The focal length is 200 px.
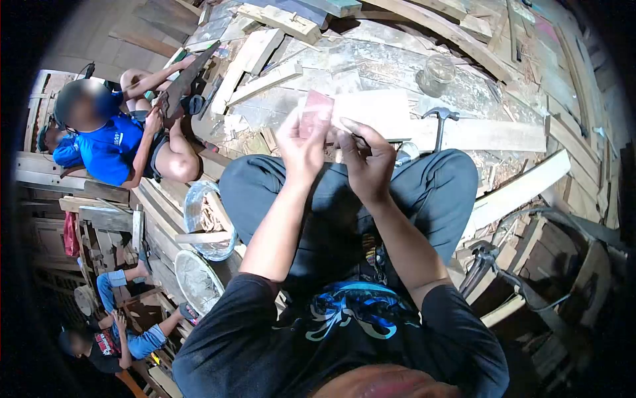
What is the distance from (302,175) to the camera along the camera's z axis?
0.957ft

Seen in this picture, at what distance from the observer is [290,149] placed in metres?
0.28

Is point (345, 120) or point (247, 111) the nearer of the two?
point (345, 120)

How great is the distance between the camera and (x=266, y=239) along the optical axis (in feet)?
1.06

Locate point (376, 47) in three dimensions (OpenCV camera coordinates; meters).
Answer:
(0.203, -0.579, 0.624)

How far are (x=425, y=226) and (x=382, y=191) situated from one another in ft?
0.63

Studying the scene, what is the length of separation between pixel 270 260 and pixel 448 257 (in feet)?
1.29

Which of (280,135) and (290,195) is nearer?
(280,135)

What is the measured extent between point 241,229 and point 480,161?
75.2 centimetres

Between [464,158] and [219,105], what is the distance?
99.4 centimetres

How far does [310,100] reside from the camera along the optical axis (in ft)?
0.82

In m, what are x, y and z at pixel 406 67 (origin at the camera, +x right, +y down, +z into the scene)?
(0.299, -0.473, 0.597)

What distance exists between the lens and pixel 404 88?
596mm

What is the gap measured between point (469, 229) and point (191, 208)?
0.96 metres

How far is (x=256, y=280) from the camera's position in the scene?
0.32 meters

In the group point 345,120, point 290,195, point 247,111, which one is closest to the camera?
point 345,120

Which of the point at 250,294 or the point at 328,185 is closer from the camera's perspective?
the point at 250,294

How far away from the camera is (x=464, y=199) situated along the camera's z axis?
36.1 centimetres

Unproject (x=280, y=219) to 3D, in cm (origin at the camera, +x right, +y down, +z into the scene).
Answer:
(-7.1, 3.8, 31.5)

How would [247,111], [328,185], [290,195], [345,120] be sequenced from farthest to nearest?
[247,111] > [328,185] > [290,195] > [345,120]

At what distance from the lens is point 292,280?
45.2cm

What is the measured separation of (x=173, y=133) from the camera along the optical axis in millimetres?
730

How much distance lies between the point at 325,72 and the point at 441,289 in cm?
78.7
